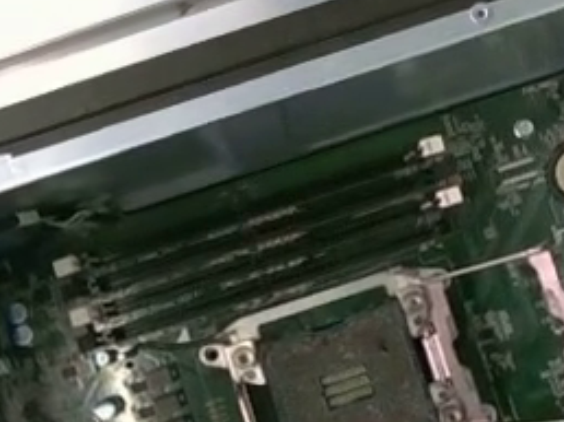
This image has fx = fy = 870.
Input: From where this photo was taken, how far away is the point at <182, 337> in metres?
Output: 0.344 m
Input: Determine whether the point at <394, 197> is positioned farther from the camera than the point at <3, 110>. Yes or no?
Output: yes
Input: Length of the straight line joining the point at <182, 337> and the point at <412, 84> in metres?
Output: 0.137 m
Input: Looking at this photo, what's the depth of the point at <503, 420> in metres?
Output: 0.335 m
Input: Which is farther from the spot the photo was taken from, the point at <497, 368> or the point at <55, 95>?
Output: the point at <497, 368>
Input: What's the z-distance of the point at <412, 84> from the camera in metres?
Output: 0.282 m
